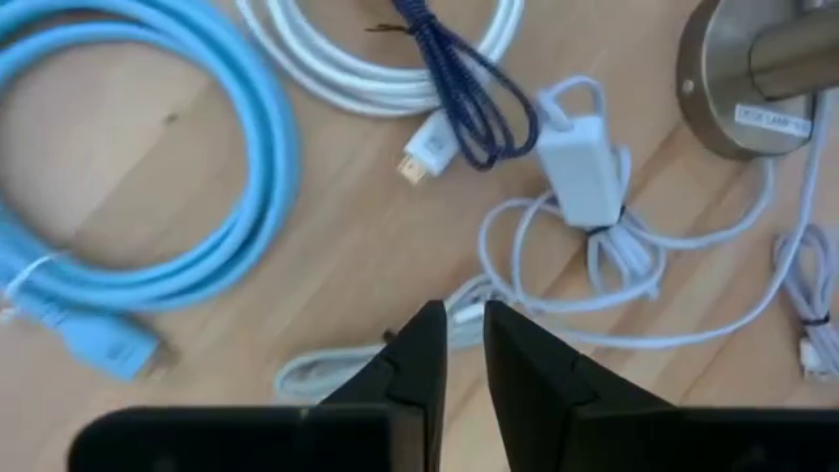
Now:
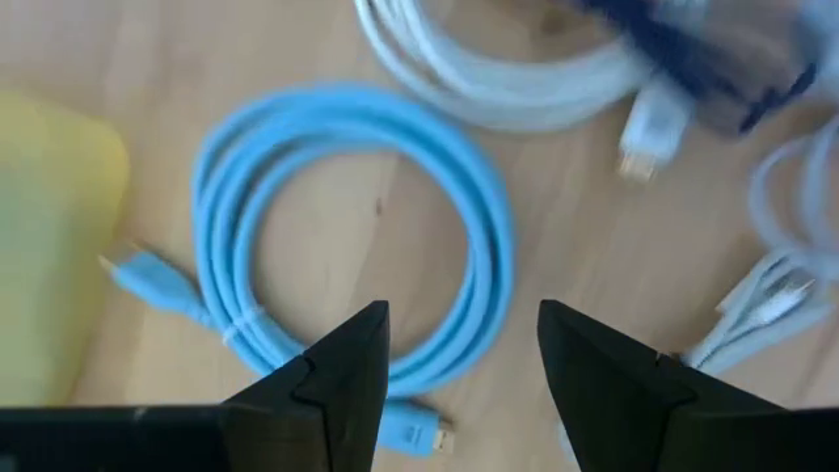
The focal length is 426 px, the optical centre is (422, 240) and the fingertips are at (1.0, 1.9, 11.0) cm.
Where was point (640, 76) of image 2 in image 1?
[435, 103]
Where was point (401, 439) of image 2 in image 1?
[105, 354]
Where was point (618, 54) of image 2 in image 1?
[423, 78]
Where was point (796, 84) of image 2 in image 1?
[523, 146]
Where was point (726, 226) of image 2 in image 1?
[461, 244]
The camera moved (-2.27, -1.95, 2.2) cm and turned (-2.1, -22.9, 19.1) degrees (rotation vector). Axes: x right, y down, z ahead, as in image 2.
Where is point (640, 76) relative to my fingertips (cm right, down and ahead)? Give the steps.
Same point in image 1: (435, 103)
Lens distortion: small
With the camera's turn undone = (435, 103) rotated by (2.1, 22.9, -19.1) degrees = (560, 48)
Disparity in x = 560 - 640 = -80 px
Pixels from centre = 560 - 422 = 138 px
Depth = (focal length * move right - pixels from centre * move ahead) / disparity = (426 * (-2.27) - 138 * 2.2) / (-80) = (-967.02 - 303.6) / (-80) = -1270.62 / (-80) = 15.9 cm
Right of the camera = (x - centre x) * depth / focal length = (640 - 422) * 15.9 / 426 = 8.1 cm
Down from the camera = (y - centre y) * depth / focal length = (76 - 240) * 15.9 / 426 = -6.1 cm
Offset = (right, down, depth) - fingertips = (8.1, -6.1, 15.9) - (1.0, 1.9, 11.0) = (7.1, -8.0, 4.9) cm
Would closing now pinch that exact spot? no
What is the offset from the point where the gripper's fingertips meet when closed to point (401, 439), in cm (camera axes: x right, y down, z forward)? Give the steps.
Same point in image 1: (105, 354)
Lens distortion: small
With the camera's turn undone = (105, 354) rotated by (2.1, 22.9, -19.1) degrees = (357, 376)
Disparity in y = 376 - 439 = -63 px
Pixels from centre = 376 - 240 = 136 px
Depth = (focal length * move down - pixels from centre * move ahead) / disparity = (426 * (-1.95) - 136 * 2.2) / (-63) = (-830.7 - 299.2) / (-63) = -1129.9 / (-63) = 17.9 cm
Right of the camera = (x - centre x) * depth / focal length = (401 - 422) * 17.9 / 426 = -0.9 cm
Down from the camera = (y - centre y) * depth / focal length = (439 - 240) * 17.9 / 426 = 8.4 cm
Offset = (right, down, depth) - fingertips = (-0.9, 8.4, 17.9) - (1.0, 1.9, 11.0) = (-1.9, 6.5, 6.9) cm
Would closing now pinch that exact spot? no
